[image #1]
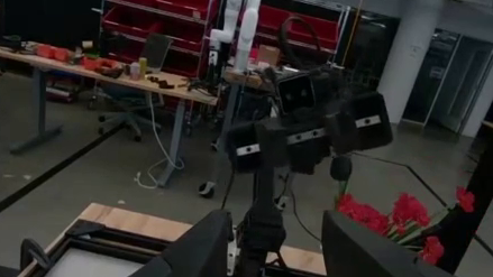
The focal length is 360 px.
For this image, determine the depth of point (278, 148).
~1.4 feet.

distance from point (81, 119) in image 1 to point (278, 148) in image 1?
~13.2 feet.

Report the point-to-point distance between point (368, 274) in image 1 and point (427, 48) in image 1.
~21.5 feet.

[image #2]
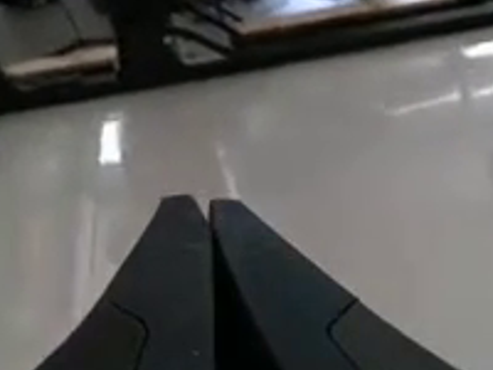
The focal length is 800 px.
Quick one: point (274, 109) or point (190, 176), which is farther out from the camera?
Point (274, 109).

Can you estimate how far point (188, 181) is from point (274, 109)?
~0.4 feet.

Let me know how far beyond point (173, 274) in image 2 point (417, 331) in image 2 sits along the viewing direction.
~1.0 feet.

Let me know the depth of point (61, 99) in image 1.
~15.0 feet.

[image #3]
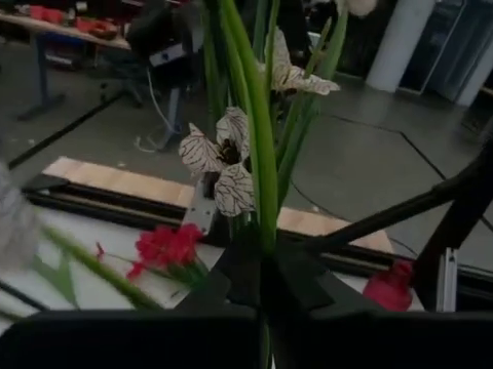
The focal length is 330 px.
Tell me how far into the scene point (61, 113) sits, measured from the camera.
~9.9 feet.

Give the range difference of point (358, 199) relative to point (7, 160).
~2.2 feet.

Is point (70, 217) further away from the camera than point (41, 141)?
No.

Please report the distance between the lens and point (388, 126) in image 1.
~1.4 feet.

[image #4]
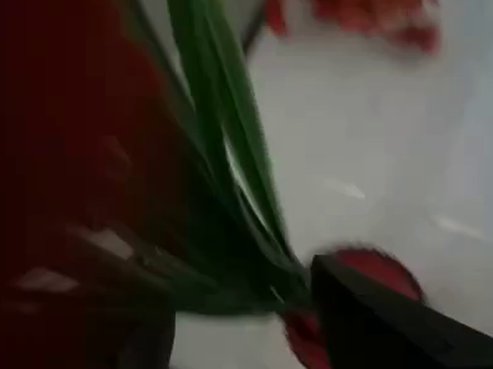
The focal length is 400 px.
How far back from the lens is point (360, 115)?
~0.9 feet.

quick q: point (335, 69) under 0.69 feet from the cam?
No.

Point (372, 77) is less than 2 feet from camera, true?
Yes.

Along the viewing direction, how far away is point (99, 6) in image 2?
~2.4 feet.

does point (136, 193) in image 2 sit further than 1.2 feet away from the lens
Yes.

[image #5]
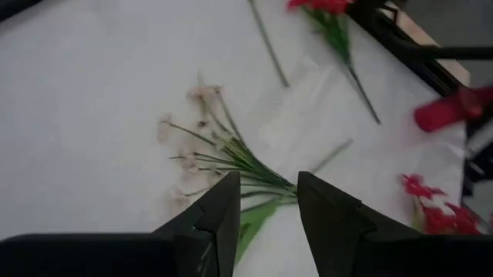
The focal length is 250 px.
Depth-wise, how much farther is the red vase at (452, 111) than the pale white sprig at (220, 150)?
~0.4 feet.

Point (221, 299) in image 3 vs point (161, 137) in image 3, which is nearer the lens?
Point (221, 299) in image 3.

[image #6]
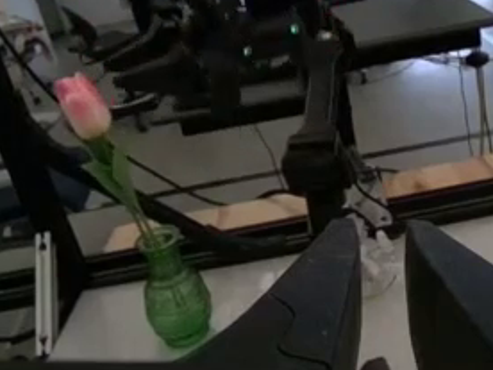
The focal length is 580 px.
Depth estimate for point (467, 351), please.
~0.2 feet.

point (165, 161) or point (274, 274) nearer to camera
Point (274, 274).

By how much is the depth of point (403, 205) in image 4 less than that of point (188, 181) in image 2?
1.0 feet.

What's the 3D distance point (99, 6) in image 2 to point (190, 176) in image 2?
~0.8 feet.

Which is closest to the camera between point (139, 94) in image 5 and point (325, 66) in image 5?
Point (139, 94) in image 5.

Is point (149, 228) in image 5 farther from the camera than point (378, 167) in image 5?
No.

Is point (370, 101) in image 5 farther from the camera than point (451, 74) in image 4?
Yes.

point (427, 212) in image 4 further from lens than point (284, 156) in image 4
No.

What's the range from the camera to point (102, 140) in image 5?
~0.9 feet.

